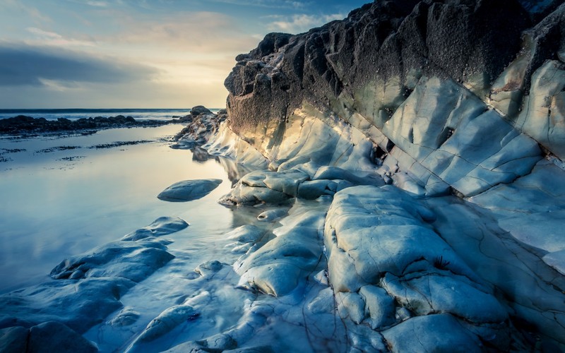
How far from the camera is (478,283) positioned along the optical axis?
3404 mm

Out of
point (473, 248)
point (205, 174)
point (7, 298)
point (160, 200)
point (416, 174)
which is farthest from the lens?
point (205, 174)

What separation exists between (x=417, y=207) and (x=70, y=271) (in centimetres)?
528

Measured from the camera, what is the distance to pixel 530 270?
3.68m

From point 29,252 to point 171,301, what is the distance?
3.19m

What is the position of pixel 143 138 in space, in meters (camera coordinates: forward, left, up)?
(22.22, 9.80, 2.65)

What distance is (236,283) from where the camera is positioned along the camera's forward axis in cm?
409

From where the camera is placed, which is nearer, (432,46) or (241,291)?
(241,291)

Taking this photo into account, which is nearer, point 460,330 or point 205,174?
point 460,330

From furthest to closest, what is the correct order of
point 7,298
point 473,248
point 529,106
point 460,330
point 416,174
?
1. point 416,174
2. point 529,106
3. point 473,248
4. point 7,298
5. point 460,330

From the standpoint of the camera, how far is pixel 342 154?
8609 mm

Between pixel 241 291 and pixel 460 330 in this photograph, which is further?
pixel 241 291

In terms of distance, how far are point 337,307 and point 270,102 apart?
8.87 meters

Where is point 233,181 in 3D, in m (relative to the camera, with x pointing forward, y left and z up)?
(10.15, 1.58, -0.17)

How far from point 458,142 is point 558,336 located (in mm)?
3935

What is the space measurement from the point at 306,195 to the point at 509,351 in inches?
185

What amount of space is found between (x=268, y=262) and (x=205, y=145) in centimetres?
1475

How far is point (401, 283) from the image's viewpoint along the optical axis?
333 centimetres

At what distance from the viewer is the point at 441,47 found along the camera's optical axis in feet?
21.6

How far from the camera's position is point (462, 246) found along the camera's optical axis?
426 cm

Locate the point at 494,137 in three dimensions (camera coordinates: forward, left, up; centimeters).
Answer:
(570, -382, 71)

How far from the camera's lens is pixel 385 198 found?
17.0ft

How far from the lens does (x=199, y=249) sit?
5.18 metres
